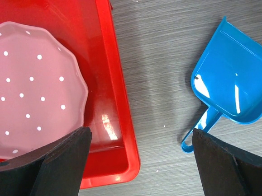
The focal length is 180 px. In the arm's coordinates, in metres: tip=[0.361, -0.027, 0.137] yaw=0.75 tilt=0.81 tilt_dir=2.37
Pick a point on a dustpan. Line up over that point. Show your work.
Dustpan: pixel (235, 86)
Where the gripper would land: (146, 116)
Gap right in the picture ≈ 0.131 m
Gap up in the picture ≈ 0.044 m
Picture right, in the arm's axes = (cos(yaw), sin(yaw)) = (cos(0.75), sin(0.75)) = (0.732, 0.682)
Picture up, in the arm's axes = (-sin(yaw), cos(yaw)) = (-0.682, 0.732)
Move = gap right × picture right + gap up × picture up = 0.131 × (0.732, 0.682) + 0.044 × (-0.682, 0.732) = (0.066, 0.122) m
Target = tip + move = (0.361, -0.027) + (0.066, 0.122) = (0.427, 0.095) m
Length of the move = √(0.066² + 0.122²) = 0.139 m
Lined up to begin with (within 0.02 m)? 0.139 ≥ 0.02, so no
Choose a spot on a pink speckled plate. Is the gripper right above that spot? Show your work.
Pink speckled plate: pixel (36, 90)
Where the gripper would land: (146, 116)
Gap right in the picture ≈ -0.160 m
Gap up in the picture ≈ 0.038 m
Picture right, in the arm's axes = (cos(yaw), sin(yaw)) = (cos(0.75), sin(0.75)) = (0.732, 0.682)
Picture up, in the arm's axes = (-sin(yaw), cos(yaw)) = (-0.682, 0.732)
Move = gap right × picture right + gap up × picture up = -0.160 × (0.732, 0.682) + 0.038 × (-0.682, 0.732) = (-0.143, -0.081) m
Target = tip + move = (0.361, -0.027) + (-0.143, -0.081) = (0.218, -0.108) m
Length of the move = √((-0.143)² + (-0.081)²) = 0.164 m
Lined up (within 0.02 m)? 0.164 ≥ 0.02, so no
